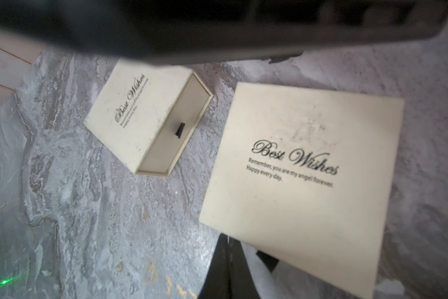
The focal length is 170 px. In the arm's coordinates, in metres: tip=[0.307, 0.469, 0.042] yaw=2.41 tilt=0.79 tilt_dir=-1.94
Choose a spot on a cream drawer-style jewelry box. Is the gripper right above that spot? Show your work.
Cream drawer-style jewelry box: pixel (152, 103)
Spot straight below the gripper: (241, 234)
Error right in the picture ~ -0.056 m
Error up in the picture ~ 0.085 m
Picture right, in the arm's axes = (cos(yaw), sin(yaw)) = (cos(2.41), sin(2.41)) = (-0.744, 0.668)
Picture up, in the arm's axes = (-sin(yaw), cos(yaw)) = (-0.668, -0.744)
Move = error right * picture right + error up * picture up = -0.056 * (-0.744, 0.668) + 0.085 * (-0.668, -0.744) = (-0.015, -0.101) m
New position = tip + move = (0.307, 0.469) + (-0.015, -0.101) = (0.292, 0.368) m
Length of the move = sqrt((-0.015)**2 + (-0.101)**2) = 0.102 m
Lined up (within 0.02 m)? 0.102 >= 0.02, so no
